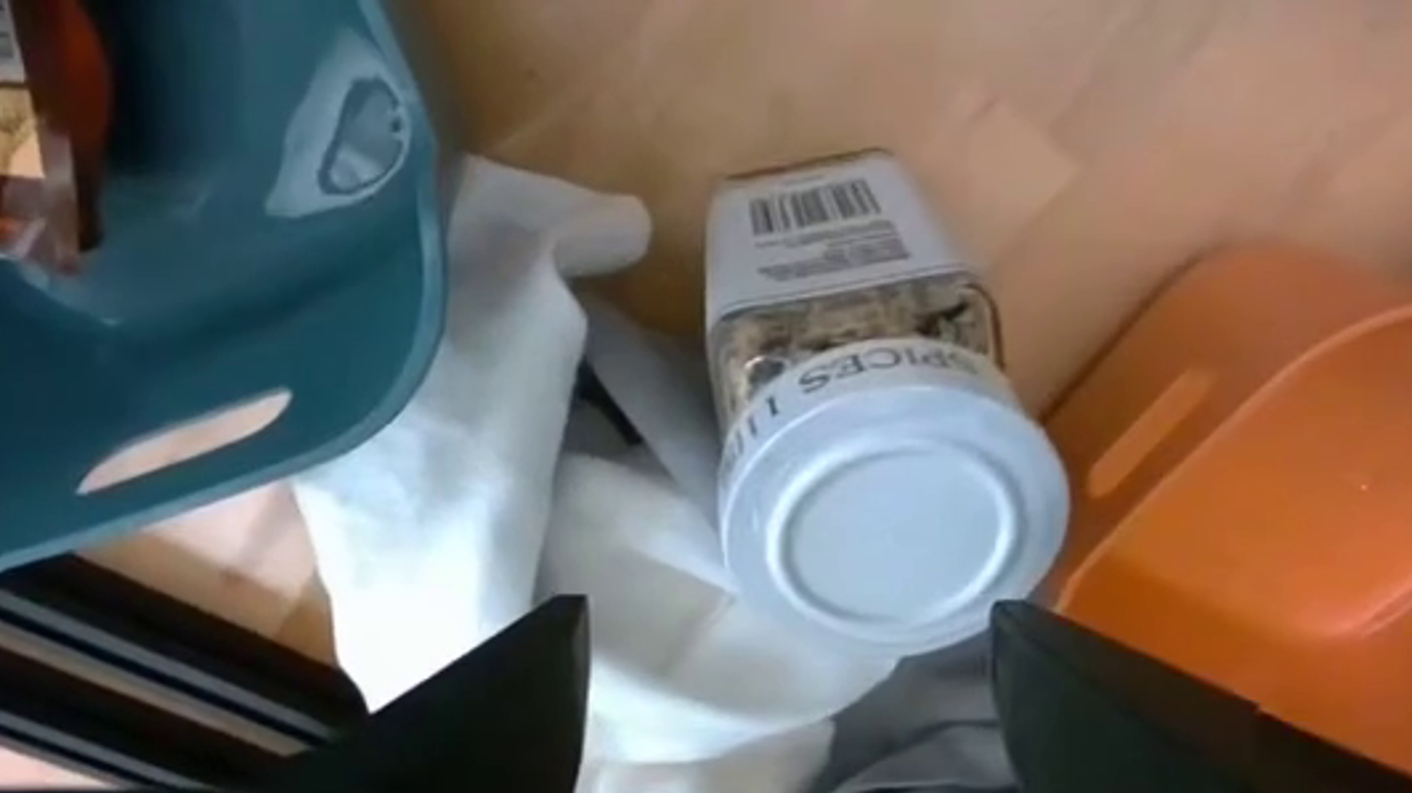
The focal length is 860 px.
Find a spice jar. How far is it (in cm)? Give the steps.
Location: (890, 476)
Edge pixels: (725, 435), (1006, 379)
Apparent size = sqrt((1006 - 725)**2 + (435 - 379)**2) = 287 px
True size ~ 3.6 cm
Distance from the camera = focal length * true size / apparent size = 860 * 3.6 / 287 = 10.8 cm
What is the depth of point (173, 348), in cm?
19.5
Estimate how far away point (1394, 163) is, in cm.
18.5
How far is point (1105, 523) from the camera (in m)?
0.173
